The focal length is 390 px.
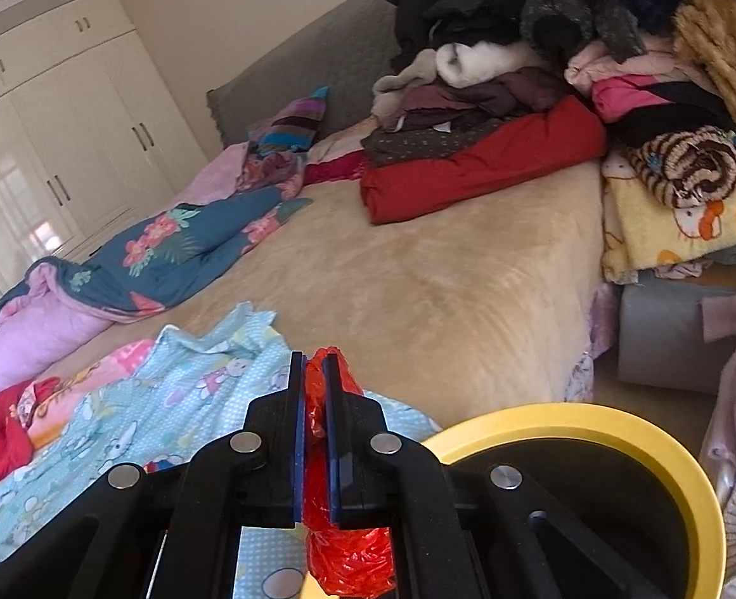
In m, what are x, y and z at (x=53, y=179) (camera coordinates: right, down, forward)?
(-2.246, -0.836, 2.028)

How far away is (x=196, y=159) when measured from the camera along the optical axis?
2867mm

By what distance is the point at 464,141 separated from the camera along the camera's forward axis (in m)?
0.713

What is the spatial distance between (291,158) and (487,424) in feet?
4.052

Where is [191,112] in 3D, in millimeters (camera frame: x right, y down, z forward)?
(-1385, -1497, 2629)

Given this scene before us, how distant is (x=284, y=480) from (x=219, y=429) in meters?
0.394

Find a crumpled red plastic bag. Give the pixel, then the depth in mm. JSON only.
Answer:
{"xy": [348, 558], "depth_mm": 124}

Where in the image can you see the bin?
[697, 488]

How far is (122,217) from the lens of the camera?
2481 mm

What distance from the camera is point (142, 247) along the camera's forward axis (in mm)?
1001

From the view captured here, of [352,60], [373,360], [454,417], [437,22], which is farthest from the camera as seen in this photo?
[352,60]

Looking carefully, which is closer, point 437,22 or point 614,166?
point 614,166

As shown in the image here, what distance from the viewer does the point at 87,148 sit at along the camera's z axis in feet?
7.159

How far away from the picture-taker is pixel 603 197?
0.610m

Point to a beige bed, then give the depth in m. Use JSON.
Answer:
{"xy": [412, 285], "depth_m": 0.551}

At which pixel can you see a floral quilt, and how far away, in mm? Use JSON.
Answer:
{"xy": [165, 253], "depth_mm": 955}

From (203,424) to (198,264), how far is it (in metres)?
0.645

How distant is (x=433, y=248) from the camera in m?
0.607

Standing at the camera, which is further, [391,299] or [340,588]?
[391,299]

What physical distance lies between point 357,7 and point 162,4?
6.065 ft

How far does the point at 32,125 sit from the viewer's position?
180.8 centimetres
